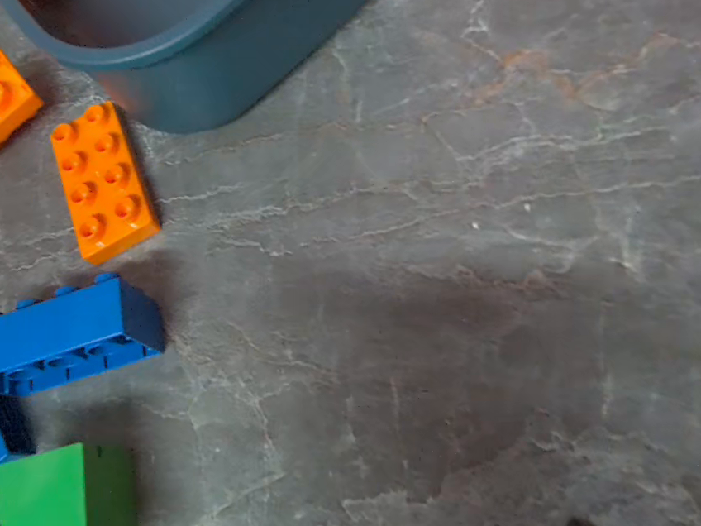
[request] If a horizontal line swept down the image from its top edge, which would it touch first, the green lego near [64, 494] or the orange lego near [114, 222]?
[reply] the orange lego
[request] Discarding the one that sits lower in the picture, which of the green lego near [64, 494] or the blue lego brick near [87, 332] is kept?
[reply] the blue lego brick
